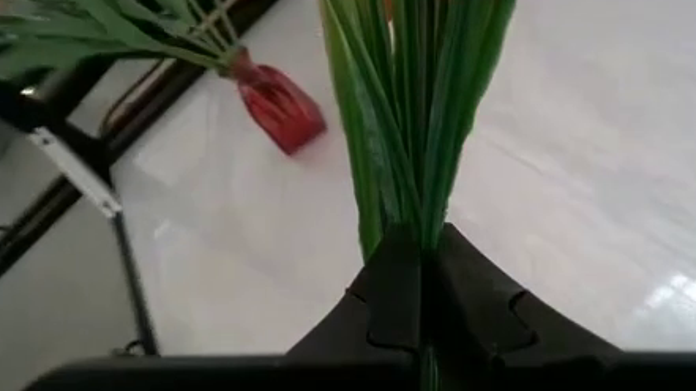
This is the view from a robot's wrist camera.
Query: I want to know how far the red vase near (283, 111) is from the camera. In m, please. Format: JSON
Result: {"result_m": 0.508}
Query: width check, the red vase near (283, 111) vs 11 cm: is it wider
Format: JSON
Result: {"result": false}
